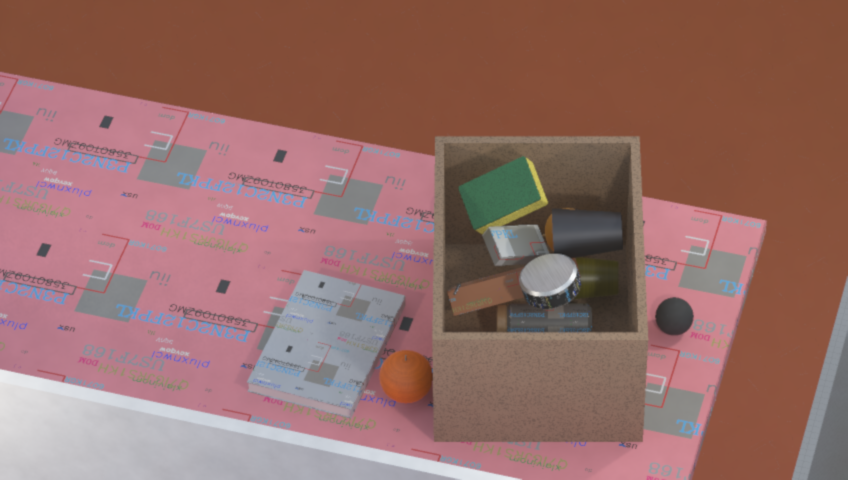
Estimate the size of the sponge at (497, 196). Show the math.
True size ≈ 11.5 cm
Edge pixels: (467, 211), (538, 178)
Apparent size = √((538 - 467)² + (211 - 178)²) = 78 px
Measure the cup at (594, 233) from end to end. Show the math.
True size ≈ 9.8 cm
Edge pixels: (553, 233), (621, 233)
Apparent size = 621 - 553 = 68 px
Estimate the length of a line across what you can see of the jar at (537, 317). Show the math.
True size ≈ 13.7 cm
Edge pixels: (497, 317), (591, 317)
Apparent size = 591 - 497 = 94 px
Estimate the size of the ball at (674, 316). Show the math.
True size ≈ 5.6 cm
Edge pixels: (674, 297), (674, 335)
Apparent size = 335 - 297 = 38 px
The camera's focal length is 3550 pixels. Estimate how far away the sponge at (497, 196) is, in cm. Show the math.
Distance = focal length · true size / apparent size = 3550 · 11.5 / 78 = 523.4 cm
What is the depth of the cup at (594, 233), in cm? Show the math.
Distance = focal length · true size / apparent size = 3550 · 9.8 / 68 = 511.6 cm
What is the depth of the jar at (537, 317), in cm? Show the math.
Distance = focal length · true size / apparent size = 3550 · 13.7 / 94 = 517.4 cm
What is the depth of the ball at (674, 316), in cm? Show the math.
Distance = focal length · true size / apparent size = 3550 · 5.6 / 38 = 523.2 cm
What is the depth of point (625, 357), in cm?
495.8
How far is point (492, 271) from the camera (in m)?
5.319
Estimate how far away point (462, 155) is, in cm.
521.9
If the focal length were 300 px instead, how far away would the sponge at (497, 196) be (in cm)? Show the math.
Distance = focal length · true size / apparent size = 300 · 11.5 / 78 = 44.2 cm
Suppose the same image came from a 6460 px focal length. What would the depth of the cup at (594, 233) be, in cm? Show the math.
Distance = focal length · true size / apparent size = 6460 · 9.8 / 68 = 931.0 cm
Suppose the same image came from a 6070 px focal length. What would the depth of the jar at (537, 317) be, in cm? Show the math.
Distance = focal length · true size / apparent size = 6070 · 13.7 / 94 = 884.7 cm
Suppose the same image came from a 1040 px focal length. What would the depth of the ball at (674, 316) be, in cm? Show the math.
Distance = focal length · true size / apparent size = 1040 · 5.6 / 38 = 153.3 cm
